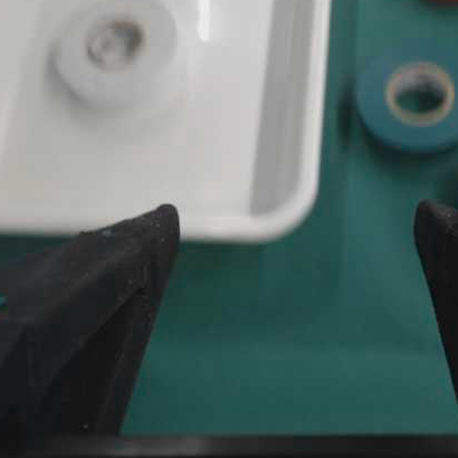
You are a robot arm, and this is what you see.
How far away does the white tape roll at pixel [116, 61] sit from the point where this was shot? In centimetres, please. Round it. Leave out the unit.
42

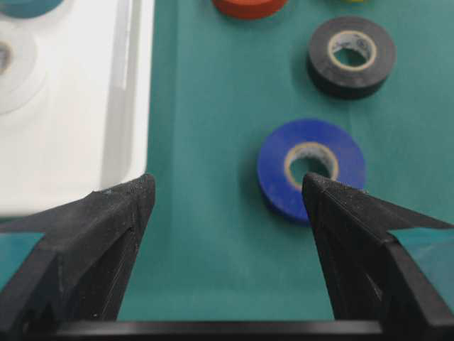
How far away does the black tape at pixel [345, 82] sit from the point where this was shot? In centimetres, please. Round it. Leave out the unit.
34

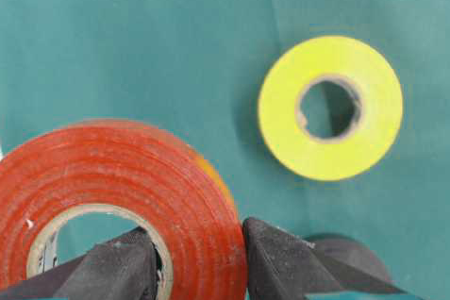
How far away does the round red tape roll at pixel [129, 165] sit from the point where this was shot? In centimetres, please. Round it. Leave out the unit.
13

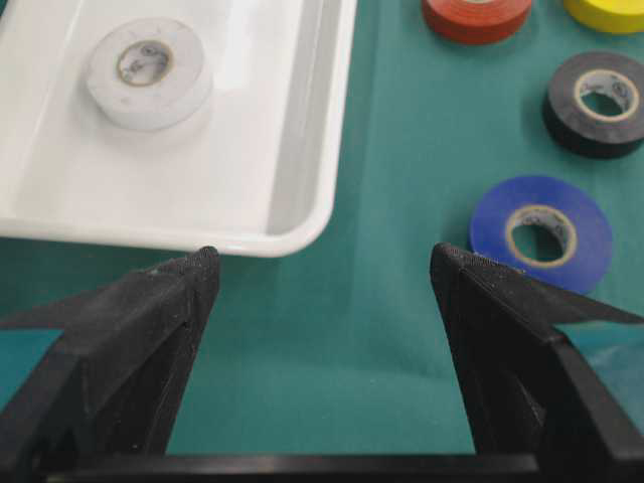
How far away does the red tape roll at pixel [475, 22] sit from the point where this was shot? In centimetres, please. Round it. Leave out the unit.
40

